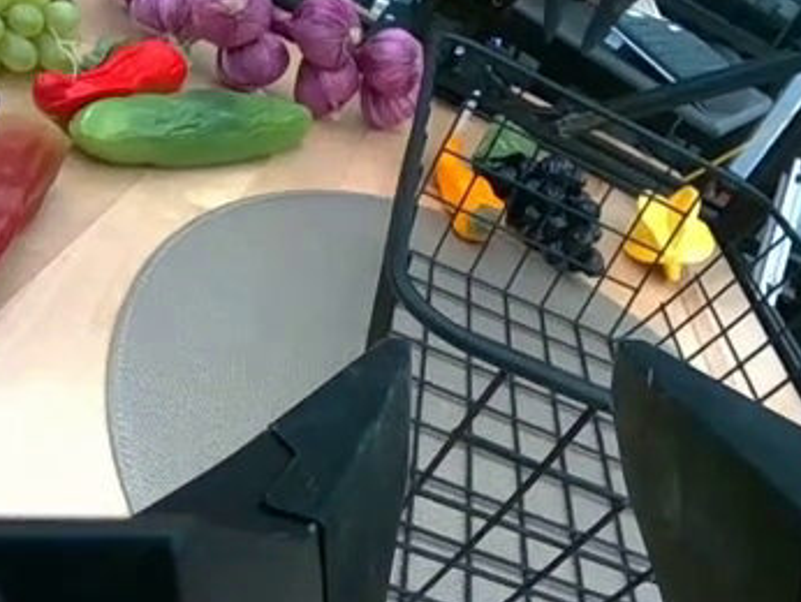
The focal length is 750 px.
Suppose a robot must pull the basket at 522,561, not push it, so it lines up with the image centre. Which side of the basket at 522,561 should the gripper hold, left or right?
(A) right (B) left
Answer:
B
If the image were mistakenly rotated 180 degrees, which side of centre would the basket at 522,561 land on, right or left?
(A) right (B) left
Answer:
B
